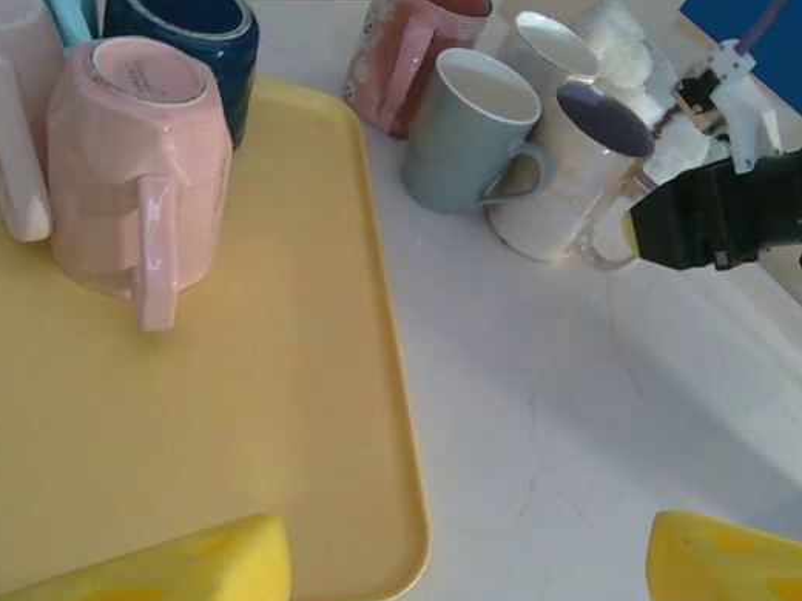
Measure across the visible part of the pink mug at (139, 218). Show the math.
Real size ≈ 13.1 cm
Endpoints: (139, 37), (139, 325)
Size in pixels = 325 - 37 = 288 px
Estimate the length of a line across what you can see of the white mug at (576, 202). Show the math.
Real size ≈ 13.3 cm
Endpoints: (545, 261), (628, 108)
Size in pixels = sqrt((628 - 545)^2 + (261 - 108)^2) = 174 px
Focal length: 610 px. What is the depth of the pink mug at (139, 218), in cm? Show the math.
Depth = focal length * real size / size in pixels = 610 * 13.1 / 288 = 27.7 cm
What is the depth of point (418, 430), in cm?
35.2
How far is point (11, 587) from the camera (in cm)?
22.7
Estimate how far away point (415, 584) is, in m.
0.297
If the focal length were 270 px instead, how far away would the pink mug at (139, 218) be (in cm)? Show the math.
Depth = focal length * real size / size in pixels = 270 * 13.1 / 288 = 12.3 cm
